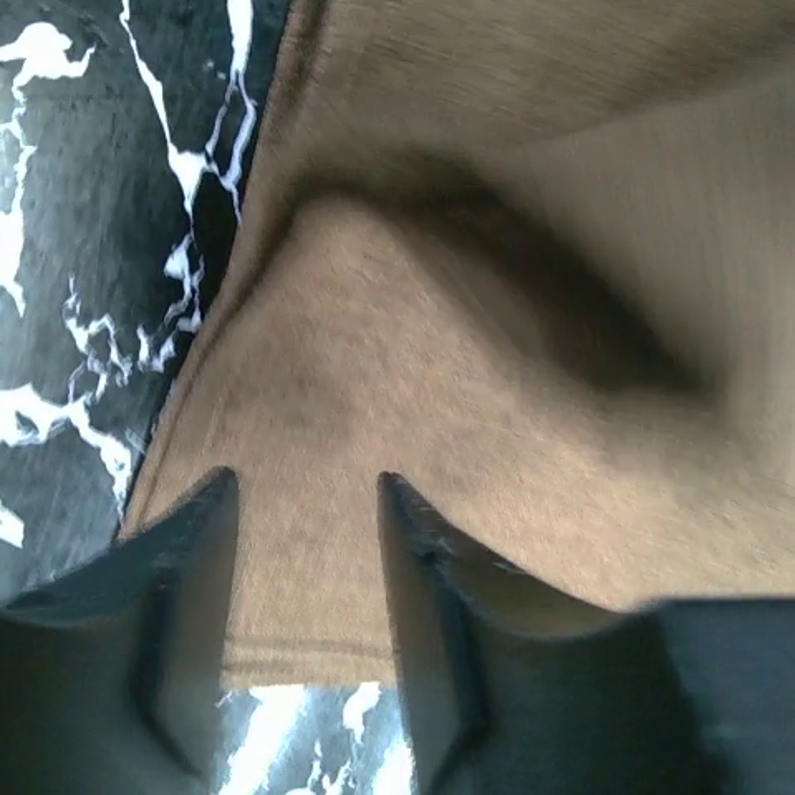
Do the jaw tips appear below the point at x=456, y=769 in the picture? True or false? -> False.
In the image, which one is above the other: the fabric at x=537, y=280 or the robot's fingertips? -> The fabric at x=537, y=280.
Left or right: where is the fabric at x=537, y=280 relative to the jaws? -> Right.
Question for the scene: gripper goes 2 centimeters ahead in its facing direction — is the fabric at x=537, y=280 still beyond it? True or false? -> True
